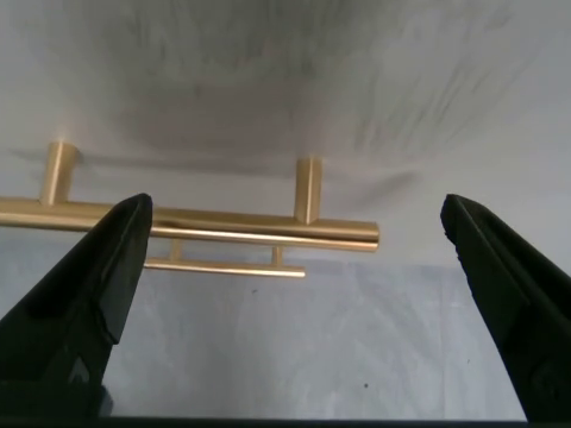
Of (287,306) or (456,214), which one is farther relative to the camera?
(287,306)

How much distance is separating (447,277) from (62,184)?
1.789 ft

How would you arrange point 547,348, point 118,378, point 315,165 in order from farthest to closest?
point 118,378, point 315,165, point 547,348

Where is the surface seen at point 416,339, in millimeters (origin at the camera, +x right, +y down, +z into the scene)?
(186, 179, 562)

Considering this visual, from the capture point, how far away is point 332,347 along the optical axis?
21.60 inches

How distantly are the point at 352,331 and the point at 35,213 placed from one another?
1.562 ft

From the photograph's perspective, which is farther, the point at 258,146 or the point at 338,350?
the point at 338,350

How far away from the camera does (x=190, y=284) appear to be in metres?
0.55

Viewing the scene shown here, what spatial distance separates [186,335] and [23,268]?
0.805ft

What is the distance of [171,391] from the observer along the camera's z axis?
520 mm

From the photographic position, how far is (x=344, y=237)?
0.16 meters

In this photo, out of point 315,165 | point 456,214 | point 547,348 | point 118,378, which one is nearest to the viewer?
point 547,348

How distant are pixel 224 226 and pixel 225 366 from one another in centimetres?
42.9

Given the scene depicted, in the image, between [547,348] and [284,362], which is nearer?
[547,348]

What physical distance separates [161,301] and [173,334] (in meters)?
0.05

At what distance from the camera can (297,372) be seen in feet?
1.77

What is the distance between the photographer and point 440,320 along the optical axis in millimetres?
569

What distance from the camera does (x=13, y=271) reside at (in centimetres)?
52.4

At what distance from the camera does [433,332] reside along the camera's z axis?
565 mm

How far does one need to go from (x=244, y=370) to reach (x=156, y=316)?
141mm

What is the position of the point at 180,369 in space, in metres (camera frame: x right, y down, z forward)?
(-0.143, 0.211, 0.524)

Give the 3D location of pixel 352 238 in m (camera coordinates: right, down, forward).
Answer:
(0.028, 0.010, 0.165)

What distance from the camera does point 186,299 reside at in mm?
540
